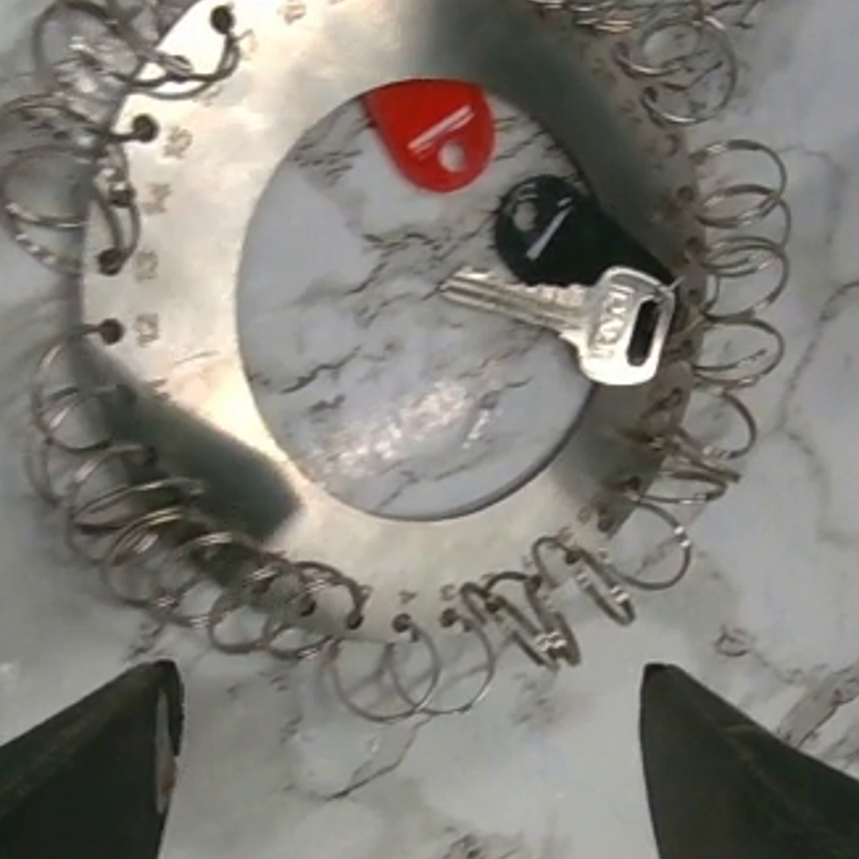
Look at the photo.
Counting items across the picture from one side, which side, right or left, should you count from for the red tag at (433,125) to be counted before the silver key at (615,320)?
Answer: left
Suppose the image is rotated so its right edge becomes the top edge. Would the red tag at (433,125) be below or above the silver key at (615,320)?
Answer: below
